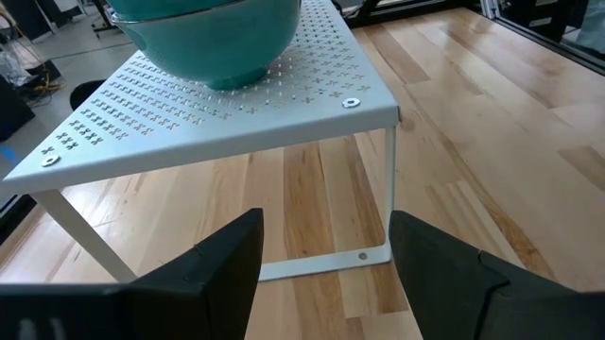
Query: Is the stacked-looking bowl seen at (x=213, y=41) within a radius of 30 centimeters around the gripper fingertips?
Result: yep
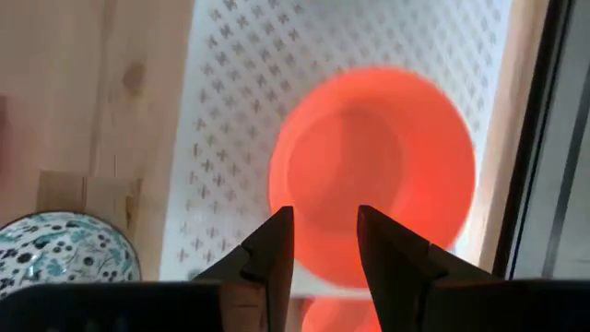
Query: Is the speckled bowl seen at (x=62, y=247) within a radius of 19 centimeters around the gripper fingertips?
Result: nope
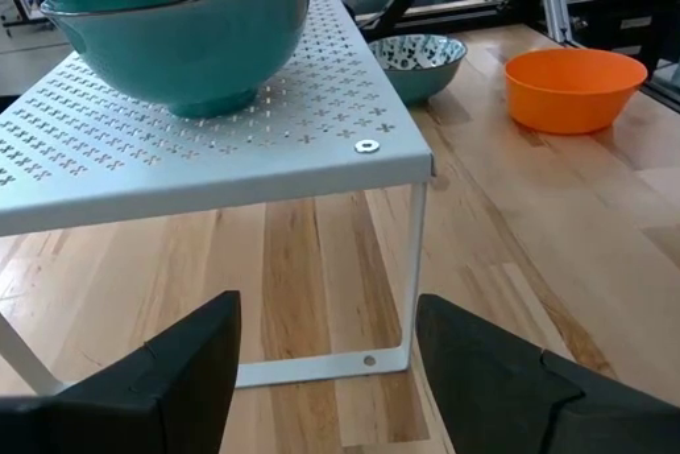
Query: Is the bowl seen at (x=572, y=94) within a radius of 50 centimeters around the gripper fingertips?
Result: yep
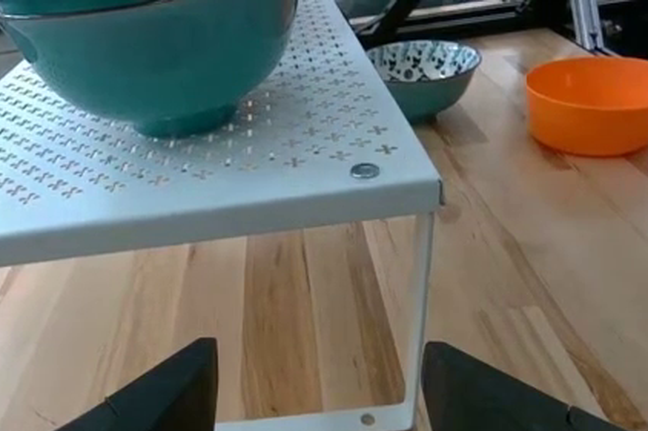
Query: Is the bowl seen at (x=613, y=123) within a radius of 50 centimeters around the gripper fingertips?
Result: yep
